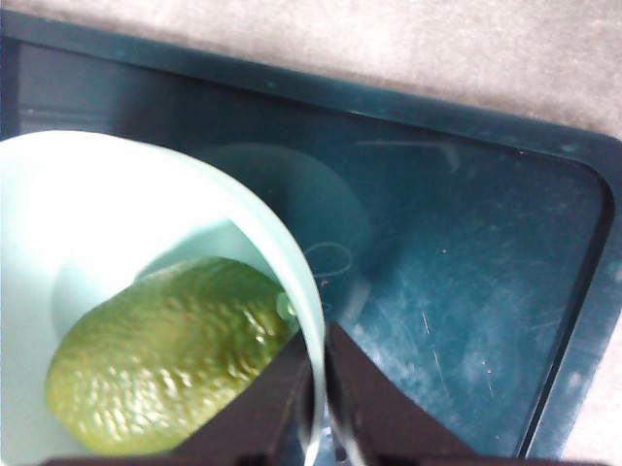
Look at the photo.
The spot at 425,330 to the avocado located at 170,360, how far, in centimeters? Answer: 9.1 centimeters.
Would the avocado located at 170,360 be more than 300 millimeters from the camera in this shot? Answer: No.
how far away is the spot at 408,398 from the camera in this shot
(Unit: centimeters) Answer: 8.2 centimeters.
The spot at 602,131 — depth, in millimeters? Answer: 138 millimeters.
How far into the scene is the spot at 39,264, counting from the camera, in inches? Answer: 5.3 inches.
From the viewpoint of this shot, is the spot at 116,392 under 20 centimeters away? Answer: Yes.
